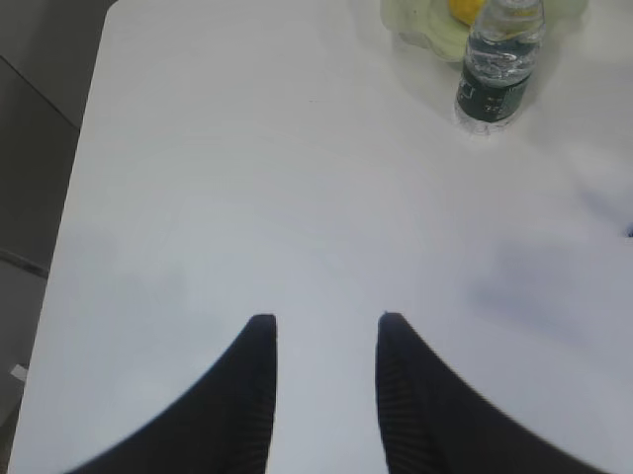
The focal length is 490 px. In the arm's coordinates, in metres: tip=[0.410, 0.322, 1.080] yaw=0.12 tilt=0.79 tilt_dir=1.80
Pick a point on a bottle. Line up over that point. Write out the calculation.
Bottle: at (506, 35)
Going straight down, the gripper lands at: (361, 412)
Offset right in the picture ≈ 0.125 m
Offset up in the picture ≈ 0.273 m
Picture right, in the arm's axes = (cos(yaw), sin(yaw)) = (cos(0.12), sin(0.12)) = (0.993, 0.120)
Picture up, in the arm's axes = (-sin(yaw), cos(yaw)) = (-0.120, 0.993)
Move = offset right · picture right + offset up · picture up = 0.125 · (0.993, 0.120) + 0.273 · (-0.120, 0.993) = (0.091, 0.286) m
Target = tip + move = (0.410, 0.322) + (0.091, 0.286) = (0.501, 0.608) m
Distance to move = √(0.091² + 0.286²) = 0.300 m
Lined up already (within 0.02 m)? 0.300 ≥ 0.02, so no
